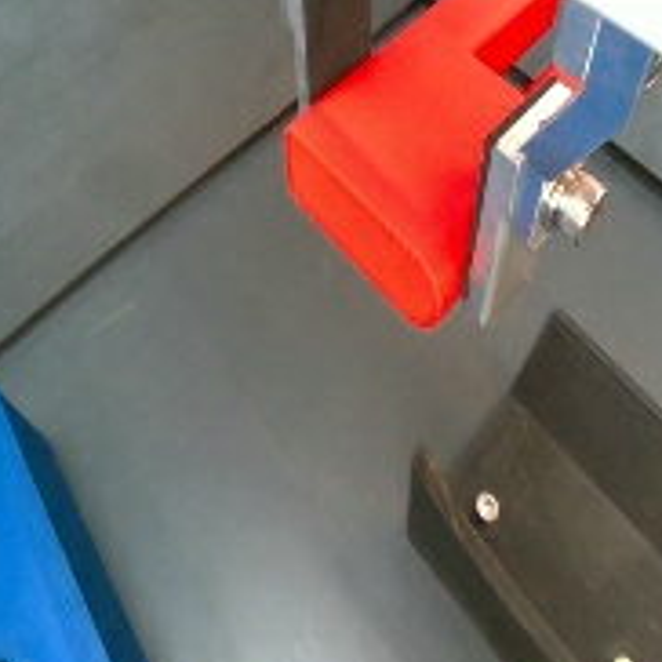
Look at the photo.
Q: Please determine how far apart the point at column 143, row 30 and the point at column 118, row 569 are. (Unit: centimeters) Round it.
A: Approx. 22cm.
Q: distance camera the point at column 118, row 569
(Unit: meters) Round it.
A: Approx. 0.28m.
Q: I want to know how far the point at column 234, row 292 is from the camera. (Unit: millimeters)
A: Approx. 334mm.
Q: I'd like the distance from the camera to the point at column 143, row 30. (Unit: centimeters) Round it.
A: Approx. 34cm.
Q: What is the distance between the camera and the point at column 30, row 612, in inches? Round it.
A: Approx. 9in.
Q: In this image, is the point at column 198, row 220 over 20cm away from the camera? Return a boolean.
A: True
